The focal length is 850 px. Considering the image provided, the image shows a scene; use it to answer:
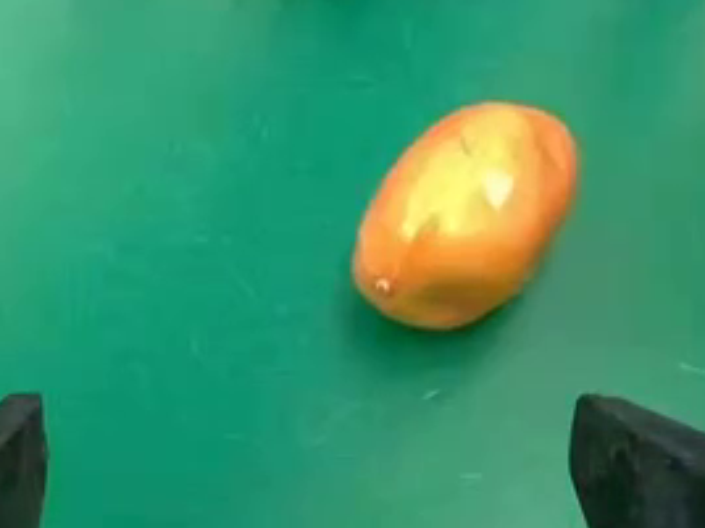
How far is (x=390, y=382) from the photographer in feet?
1.008

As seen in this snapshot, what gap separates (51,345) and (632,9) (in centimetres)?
29.1

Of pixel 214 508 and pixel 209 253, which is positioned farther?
pixel 209 253

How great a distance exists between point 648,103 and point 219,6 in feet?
0.634

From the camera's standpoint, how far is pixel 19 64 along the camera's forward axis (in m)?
0.377

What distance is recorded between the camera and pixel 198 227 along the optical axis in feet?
1.104

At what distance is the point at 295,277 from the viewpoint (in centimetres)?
32.7

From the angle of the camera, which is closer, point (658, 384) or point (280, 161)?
point (658, 384)

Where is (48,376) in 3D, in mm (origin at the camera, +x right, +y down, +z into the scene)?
(-112, 42, 302)

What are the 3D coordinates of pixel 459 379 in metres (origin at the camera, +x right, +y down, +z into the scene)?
(0.036, 0.041, 0.308)

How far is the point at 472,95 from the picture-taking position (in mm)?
373

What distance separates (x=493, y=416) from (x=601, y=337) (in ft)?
0.166

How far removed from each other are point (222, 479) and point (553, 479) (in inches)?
4.35

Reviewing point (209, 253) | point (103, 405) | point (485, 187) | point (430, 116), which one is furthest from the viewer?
point (430, 116)

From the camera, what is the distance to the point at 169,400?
0.985 ft

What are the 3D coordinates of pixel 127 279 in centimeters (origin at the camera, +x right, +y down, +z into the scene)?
(-8.8, 0.6, 32.3)

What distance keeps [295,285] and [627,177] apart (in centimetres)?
13.9

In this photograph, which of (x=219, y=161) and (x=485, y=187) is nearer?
(x=485, y=187)

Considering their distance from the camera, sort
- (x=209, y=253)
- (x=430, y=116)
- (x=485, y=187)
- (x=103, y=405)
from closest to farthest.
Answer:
(x=485, y=187) → (x=103, y=405) → (x=209, y=253) → (x=430, y=116)

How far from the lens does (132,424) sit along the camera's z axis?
0.295 m

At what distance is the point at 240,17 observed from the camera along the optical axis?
39.4 cm

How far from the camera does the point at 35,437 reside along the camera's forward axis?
0.097 metres

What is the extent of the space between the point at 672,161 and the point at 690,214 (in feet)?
0.082
